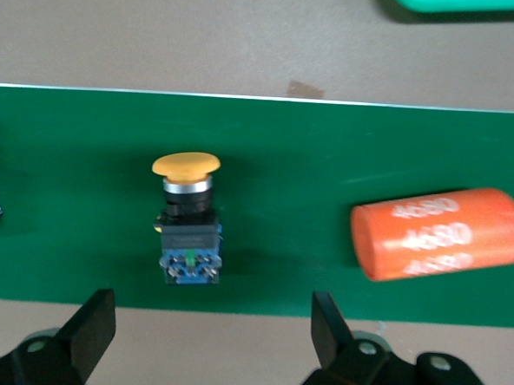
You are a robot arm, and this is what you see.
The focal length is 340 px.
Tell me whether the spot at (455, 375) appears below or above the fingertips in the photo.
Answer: Below.
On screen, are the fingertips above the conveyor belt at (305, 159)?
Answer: No.
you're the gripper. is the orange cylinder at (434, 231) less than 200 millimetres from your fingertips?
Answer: Yes.
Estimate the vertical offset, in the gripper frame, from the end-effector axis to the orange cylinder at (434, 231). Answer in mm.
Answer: Up by 26 millimetres.
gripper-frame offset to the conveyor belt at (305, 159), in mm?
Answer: Right by 53 millimetres, up by 65 millimetres and forward by 54 millimetres.
